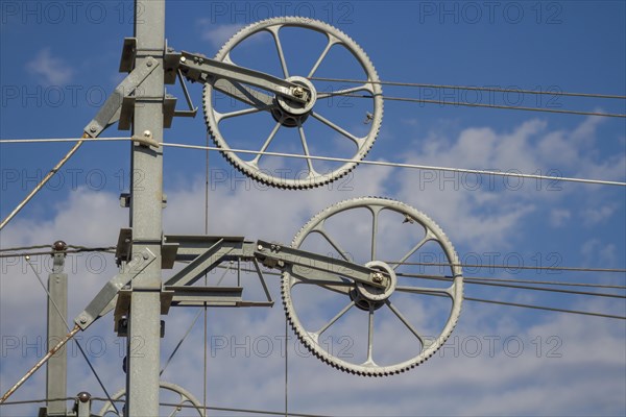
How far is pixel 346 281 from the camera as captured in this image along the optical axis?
16969 millimetres

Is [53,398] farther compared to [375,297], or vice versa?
[53,398]

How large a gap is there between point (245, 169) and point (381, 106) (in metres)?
2.38

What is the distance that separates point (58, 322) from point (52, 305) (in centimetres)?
27

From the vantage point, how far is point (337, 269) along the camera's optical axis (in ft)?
54.4

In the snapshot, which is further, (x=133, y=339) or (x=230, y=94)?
(x=230, y=94)

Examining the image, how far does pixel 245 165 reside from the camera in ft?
53.1

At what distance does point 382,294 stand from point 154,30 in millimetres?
4758

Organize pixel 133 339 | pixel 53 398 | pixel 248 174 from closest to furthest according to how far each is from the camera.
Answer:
pixel 133 339, pixel 248 174, pixel 53 398

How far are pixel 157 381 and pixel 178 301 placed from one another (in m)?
1.23

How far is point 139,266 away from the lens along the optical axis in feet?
44.9

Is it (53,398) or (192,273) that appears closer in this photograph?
(192,273)

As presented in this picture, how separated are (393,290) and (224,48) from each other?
146 inches

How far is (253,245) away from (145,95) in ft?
7.48

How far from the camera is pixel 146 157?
14.0m

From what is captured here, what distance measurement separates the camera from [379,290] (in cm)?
1716

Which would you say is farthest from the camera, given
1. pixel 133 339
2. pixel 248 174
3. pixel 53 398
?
pixel 53 398

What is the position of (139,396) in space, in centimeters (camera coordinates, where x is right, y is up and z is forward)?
(-168, -182, 1328)

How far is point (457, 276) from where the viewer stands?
17.8m

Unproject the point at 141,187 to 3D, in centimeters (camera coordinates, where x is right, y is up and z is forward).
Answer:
(-172, 21, 1380)

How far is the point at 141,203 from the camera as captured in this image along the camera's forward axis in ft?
45.2

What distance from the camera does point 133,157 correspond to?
14.0m

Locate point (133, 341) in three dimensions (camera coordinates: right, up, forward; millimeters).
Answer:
(-1756, -1298, 13422)
